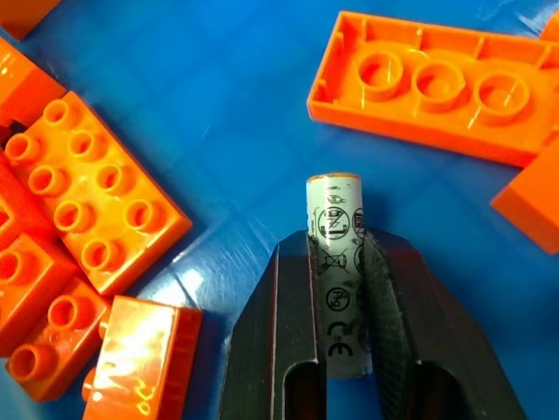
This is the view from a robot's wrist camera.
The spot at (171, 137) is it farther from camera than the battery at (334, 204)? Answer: yes
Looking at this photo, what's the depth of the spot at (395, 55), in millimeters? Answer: around 109 mm
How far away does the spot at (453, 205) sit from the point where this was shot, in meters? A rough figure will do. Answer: around 0.10 m
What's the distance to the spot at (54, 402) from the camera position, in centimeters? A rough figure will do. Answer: around 11 cm
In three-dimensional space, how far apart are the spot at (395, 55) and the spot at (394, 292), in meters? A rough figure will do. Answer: around 0.07 m
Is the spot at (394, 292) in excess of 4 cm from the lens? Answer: yes
